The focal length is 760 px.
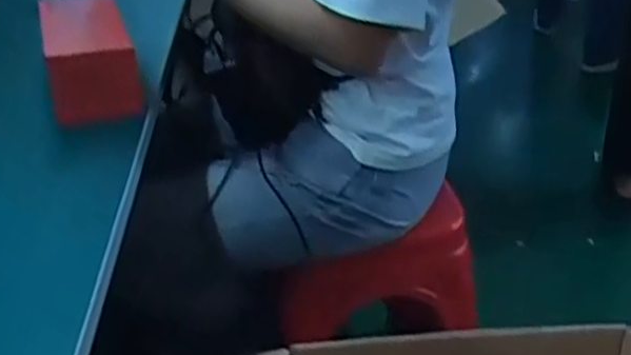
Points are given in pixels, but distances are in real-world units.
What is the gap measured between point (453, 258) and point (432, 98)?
0.287m

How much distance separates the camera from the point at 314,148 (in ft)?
3.018

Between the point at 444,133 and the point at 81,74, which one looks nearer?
the point at 81,74

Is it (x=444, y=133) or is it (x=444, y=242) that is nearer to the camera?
(x=444, y=133)

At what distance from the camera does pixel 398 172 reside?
0.958m

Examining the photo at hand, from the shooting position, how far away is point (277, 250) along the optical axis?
37.42 inches

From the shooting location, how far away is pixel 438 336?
952mm

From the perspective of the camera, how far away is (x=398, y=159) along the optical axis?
37.22 inches

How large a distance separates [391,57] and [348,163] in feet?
0.502

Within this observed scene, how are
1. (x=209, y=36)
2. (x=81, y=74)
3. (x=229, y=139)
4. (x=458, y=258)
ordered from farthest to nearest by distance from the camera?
1. (x=458, y=258)
2. (x=229, y=139)
3. (x=209, y=36)
4. (x=81, y=74)

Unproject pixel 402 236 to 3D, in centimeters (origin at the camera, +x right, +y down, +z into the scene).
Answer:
(11.9, 8.0, 102.7)

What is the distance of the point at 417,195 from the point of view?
39.13 inches

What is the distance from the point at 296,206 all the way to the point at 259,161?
0.229ft

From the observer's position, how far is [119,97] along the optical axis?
705 millimetres

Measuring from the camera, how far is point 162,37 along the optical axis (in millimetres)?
931

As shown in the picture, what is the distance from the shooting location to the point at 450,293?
1.103 meters

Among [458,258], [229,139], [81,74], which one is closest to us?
[81,74]

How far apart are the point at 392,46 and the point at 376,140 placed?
15.8cm

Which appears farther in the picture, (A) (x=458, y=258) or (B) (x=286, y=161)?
(A) (x=458, y=258)

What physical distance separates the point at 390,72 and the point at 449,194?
309mm

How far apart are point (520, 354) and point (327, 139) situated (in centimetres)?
38.2

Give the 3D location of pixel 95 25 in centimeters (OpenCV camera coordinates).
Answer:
(-21.2, -14.6, 77.0)

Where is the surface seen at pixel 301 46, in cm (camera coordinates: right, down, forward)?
(-1.4, -14.0, 83.1)
